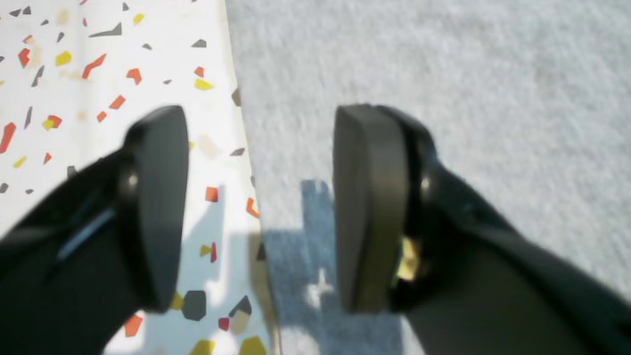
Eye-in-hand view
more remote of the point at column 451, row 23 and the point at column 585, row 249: the point at column 451, row 23
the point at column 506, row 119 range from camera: 0.219 metres
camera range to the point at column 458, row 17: 0.244 metres
